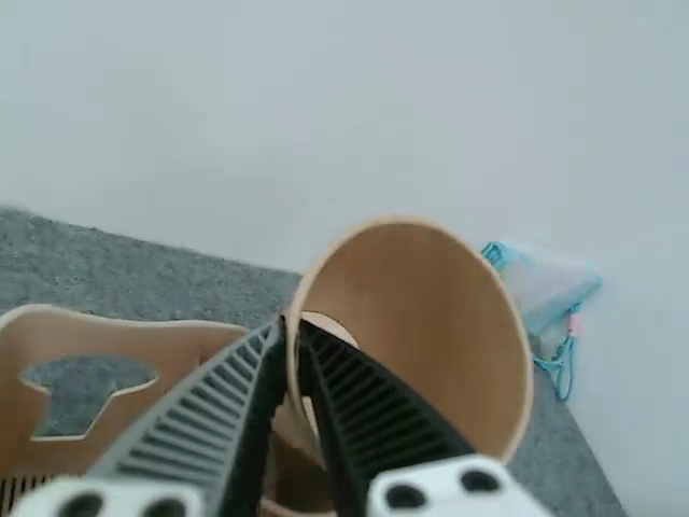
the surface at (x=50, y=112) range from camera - 36.0 cm
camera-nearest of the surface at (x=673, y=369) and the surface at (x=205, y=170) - the surface at (x=205, y=170)
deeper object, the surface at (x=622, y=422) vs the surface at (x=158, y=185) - the surface at (x=622, y=422)
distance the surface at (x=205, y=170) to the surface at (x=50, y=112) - 11.8 cm
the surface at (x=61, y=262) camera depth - 35.8 cm
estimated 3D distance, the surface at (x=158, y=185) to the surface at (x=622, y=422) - 56.2 cm
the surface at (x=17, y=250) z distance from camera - 34.6 cm
